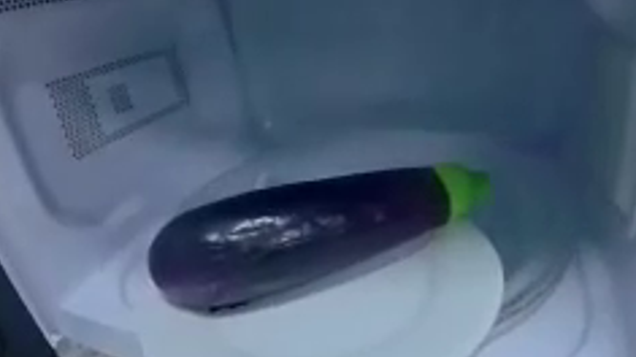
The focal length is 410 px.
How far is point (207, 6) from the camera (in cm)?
33.4
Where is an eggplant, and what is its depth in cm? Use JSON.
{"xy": [277, 242], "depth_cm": 16.8}
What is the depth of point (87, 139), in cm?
25.6
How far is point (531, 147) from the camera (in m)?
0.271
